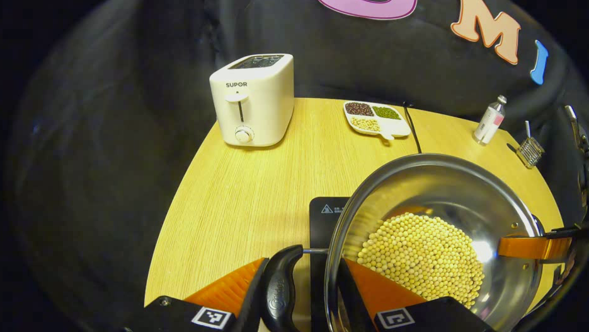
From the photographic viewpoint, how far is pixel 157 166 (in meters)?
0.353

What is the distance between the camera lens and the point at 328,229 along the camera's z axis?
216 mm

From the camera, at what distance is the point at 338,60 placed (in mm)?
500

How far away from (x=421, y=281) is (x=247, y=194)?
0.274m

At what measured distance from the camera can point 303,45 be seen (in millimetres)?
479

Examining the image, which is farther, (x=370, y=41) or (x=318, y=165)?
(x=370, y=41)

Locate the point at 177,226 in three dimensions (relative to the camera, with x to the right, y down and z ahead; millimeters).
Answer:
(-184, 103, 264)

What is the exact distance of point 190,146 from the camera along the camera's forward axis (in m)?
0.464

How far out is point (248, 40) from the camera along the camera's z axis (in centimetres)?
46.8

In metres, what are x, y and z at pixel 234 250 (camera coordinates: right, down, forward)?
(-0.082, 0.127, 0.240)

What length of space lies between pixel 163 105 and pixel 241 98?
20.3cm

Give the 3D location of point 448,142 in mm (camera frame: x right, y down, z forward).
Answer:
(403, -80, 415)

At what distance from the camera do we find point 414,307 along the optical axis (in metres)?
0.056

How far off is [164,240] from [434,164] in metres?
0.370

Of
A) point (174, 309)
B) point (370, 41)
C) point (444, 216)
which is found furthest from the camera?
point (370, 41)

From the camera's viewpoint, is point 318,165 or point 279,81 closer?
point 279,81

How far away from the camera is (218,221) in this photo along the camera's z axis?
10.79 inches

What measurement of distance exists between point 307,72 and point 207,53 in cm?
30.0

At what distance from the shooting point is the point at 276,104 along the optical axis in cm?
33.2

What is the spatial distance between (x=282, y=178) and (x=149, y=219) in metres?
0.295

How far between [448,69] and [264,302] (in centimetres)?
72.4

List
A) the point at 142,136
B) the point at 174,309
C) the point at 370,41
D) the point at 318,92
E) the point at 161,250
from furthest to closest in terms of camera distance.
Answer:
the point at 318,92 > the point at 370,41 > the point at 142,136 > the point at 161,250 > the point at 174,309
